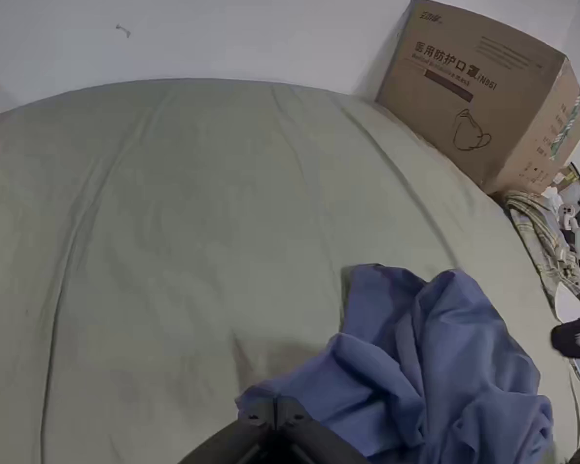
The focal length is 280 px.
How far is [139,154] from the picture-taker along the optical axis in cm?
36.5

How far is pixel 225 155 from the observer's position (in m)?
0.41

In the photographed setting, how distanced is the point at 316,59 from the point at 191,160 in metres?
0.71

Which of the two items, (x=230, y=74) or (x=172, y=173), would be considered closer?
(x=172, y=173)

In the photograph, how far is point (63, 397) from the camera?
5.08 inches

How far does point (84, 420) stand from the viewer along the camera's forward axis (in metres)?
0.12

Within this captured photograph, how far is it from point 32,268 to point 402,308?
376 millimetres

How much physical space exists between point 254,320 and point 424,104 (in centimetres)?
94.7

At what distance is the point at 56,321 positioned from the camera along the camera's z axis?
6.60 inches

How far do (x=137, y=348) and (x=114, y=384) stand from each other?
3.5cm

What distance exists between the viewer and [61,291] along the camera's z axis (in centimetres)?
18.8

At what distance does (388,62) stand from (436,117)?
1.076 feet

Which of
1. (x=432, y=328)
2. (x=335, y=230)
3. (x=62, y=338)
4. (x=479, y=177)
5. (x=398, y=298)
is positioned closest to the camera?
(x=62, y=338)

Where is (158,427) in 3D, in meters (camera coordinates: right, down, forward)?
(-0.089, 0.129, 0.140)

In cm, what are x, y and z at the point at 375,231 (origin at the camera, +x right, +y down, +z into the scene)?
(11.3, -0.3, 35.8)

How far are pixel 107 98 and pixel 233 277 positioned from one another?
0.61 metres

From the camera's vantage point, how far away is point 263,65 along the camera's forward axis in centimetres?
79.8

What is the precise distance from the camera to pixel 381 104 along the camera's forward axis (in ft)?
3.35

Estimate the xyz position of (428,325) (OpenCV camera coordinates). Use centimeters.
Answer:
(12.9, 8.1, 22.5)

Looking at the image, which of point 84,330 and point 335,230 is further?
point 335,230

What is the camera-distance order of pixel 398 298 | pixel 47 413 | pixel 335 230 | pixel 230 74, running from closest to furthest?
pixel 47 413 → pixel 398 298 → pixel 335 230 → pixel 230 74

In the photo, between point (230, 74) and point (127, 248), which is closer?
point (127, 248)

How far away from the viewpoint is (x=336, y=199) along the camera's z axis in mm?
387
